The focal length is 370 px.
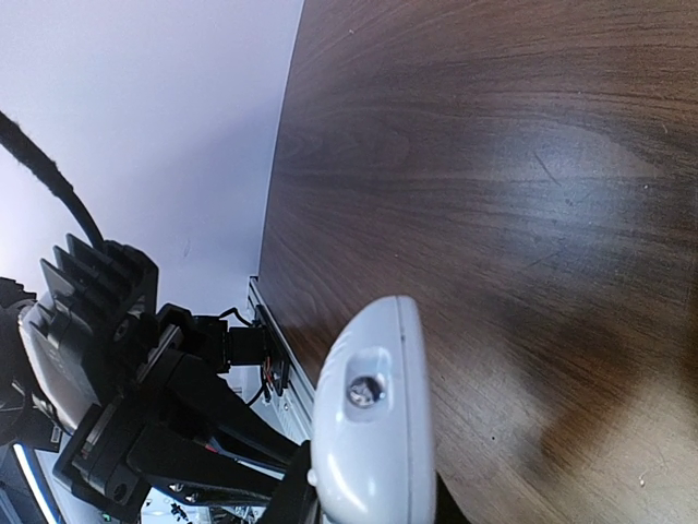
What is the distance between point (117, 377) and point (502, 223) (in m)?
0.193

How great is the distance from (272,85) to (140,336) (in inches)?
23.91

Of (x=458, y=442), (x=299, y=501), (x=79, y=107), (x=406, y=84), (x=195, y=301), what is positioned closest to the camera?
(x=299, y=501)

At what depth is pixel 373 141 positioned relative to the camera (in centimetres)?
30.8

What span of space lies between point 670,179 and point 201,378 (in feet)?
0.656

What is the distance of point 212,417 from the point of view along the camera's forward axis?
13.0 centimetres

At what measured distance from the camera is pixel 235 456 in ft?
0.488

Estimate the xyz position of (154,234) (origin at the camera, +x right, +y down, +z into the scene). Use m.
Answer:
(-0.383, -0.049, 0.638)

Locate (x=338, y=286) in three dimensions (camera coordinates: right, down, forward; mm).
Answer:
(-15, 26, 356)

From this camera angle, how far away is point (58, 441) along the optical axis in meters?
0.597

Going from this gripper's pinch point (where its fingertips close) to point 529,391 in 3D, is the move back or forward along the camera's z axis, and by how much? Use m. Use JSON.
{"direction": "forward", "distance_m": 0.064}

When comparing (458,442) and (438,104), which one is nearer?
(458,442)

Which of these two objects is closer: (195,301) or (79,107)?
(79,107)

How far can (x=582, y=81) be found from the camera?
0.132 m

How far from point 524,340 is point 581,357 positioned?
1.32 inches

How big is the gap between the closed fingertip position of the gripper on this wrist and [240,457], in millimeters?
86

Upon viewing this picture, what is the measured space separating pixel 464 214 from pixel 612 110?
0.104 m

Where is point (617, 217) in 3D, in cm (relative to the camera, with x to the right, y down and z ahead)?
(10.5, -1.7, 12.1)

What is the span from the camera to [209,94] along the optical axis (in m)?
0.594

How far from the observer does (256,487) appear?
0.116 meters

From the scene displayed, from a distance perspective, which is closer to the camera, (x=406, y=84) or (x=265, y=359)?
(x=406, y=84)

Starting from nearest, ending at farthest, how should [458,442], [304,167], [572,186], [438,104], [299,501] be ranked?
[299,501]
[572,186]
[458,442]
[438,104]
[304,167]

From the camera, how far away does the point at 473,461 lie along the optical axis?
0.182m

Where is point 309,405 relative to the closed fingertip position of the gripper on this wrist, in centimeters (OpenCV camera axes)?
(-5.6, 12.1, 32.9)

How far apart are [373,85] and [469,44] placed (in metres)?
0.127

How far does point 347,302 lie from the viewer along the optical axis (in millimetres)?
338

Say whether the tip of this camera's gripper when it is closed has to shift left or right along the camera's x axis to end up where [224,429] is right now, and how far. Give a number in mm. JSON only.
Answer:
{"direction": "left", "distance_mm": 53}
